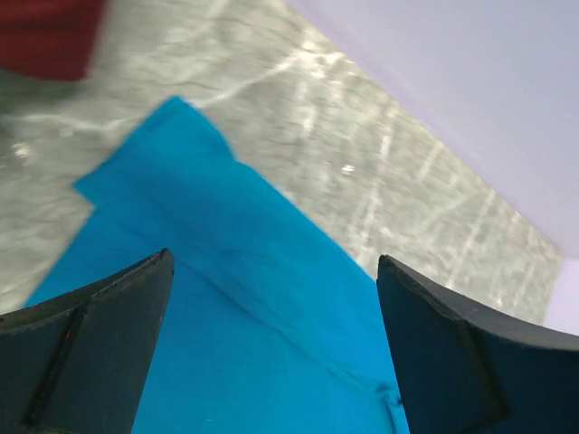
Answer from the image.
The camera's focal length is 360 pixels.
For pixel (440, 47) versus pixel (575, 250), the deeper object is pixel (575, 250).
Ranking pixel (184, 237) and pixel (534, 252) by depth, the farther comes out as pixel (534, 252).
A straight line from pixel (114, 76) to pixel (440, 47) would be 23.8 cm long.
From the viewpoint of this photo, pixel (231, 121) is 26.5 cm away.
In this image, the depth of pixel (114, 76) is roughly 21.8 cm.
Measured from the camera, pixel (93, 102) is 21.3 cm away.
